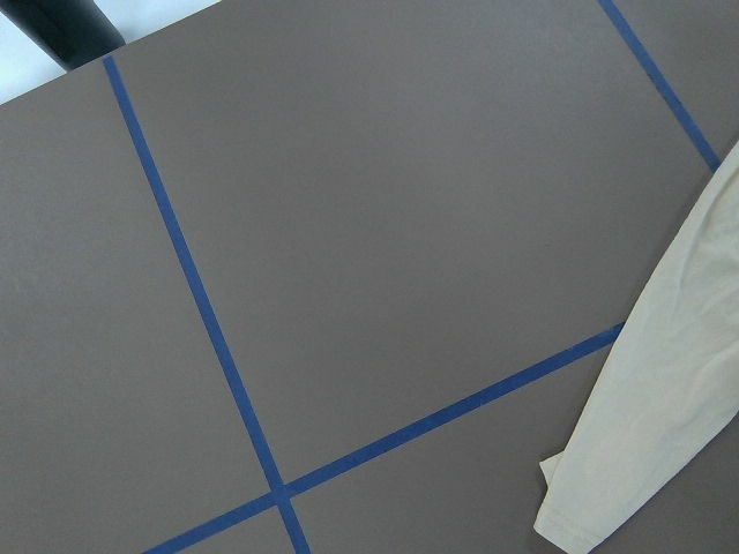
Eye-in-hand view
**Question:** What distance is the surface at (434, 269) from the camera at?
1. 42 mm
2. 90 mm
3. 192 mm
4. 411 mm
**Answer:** 4. 411 mm

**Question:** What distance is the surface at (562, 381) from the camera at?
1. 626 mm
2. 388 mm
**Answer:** 2. 388 mm

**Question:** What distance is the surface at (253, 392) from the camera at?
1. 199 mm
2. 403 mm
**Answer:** 2. 403 mm

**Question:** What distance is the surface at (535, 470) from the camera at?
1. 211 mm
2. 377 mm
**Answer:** 2. 377 mm

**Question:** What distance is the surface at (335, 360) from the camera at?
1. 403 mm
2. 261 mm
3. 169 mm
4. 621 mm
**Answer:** 1. 403 mm

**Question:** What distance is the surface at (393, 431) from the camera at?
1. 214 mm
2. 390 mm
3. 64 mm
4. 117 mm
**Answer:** 2. 390 mm

